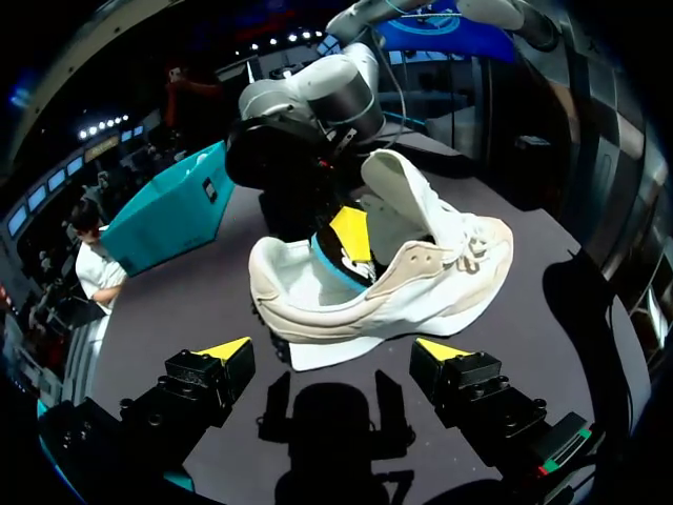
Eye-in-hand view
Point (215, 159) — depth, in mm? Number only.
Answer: 484
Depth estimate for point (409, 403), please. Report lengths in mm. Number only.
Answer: 157
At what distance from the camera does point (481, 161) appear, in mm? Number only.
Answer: 1501
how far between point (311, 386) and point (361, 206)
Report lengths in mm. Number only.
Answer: 169
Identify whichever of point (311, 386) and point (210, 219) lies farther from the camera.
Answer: point (210, 219)
